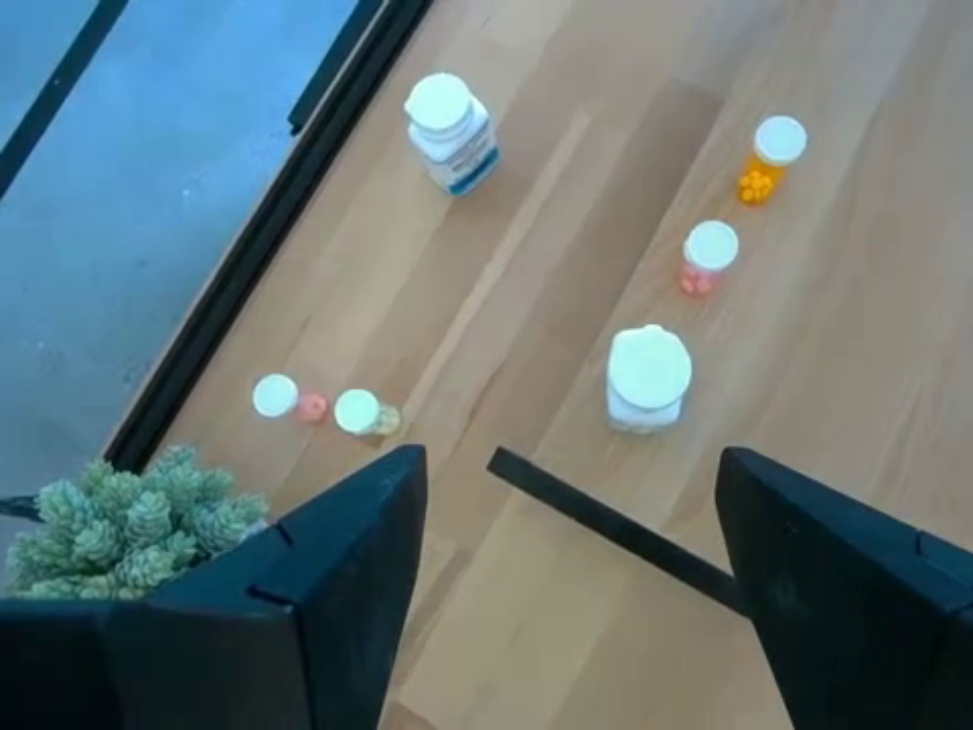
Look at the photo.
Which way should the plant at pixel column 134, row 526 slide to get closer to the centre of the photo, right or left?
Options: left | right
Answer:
right
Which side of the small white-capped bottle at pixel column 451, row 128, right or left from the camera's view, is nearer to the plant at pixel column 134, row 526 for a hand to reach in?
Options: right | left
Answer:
left
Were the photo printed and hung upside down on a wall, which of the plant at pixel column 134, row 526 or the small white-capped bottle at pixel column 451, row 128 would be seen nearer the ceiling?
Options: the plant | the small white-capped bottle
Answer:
the plant
